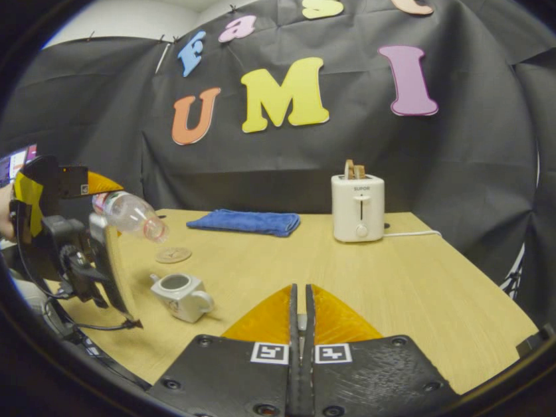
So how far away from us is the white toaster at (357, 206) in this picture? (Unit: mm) About 445 millimeters from the camera.
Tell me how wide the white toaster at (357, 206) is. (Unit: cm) 11.5 centimeters wide.
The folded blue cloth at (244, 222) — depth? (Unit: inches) It's 23.5 inches away.
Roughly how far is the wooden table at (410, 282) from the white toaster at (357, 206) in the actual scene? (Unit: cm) Somewhere around 21.7 centimeters.
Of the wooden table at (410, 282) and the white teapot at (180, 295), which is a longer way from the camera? Farther: the wooden table
